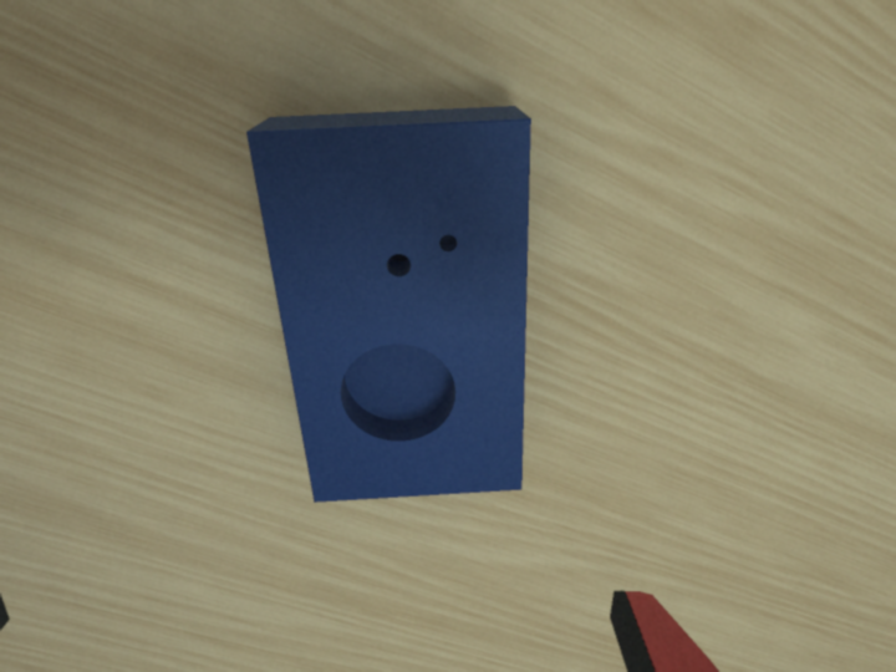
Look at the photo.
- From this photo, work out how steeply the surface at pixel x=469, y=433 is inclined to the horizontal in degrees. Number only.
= 0
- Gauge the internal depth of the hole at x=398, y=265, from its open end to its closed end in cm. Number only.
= 1.4
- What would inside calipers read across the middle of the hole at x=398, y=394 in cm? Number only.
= 3.9
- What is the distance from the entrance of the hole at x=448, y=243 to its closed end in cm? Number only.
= 0.7
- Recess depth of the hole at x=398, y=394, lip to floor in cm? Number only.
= 1.3
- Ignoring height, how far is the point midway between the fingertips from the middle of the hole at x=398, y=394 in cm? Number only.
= 2.3
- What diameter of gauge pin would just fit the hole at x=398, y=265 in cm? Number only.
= 0.7
